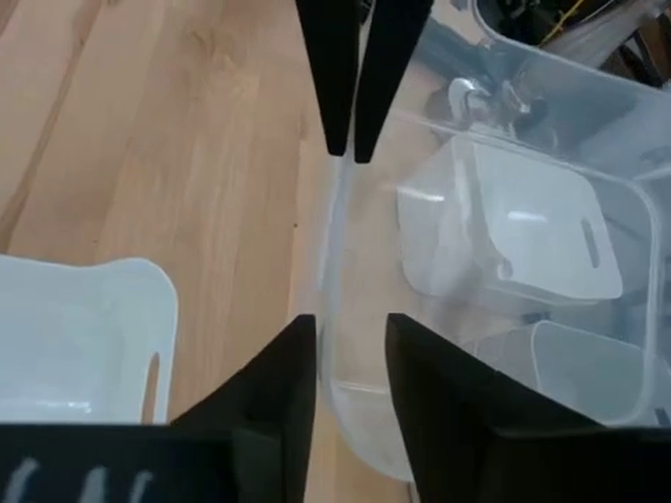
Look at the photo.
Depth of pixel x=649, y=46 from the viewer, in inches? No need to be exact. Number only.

128

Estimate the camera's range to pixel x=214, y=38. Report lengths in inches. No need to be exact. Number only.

16

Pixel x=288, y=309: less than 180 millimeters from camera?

No.

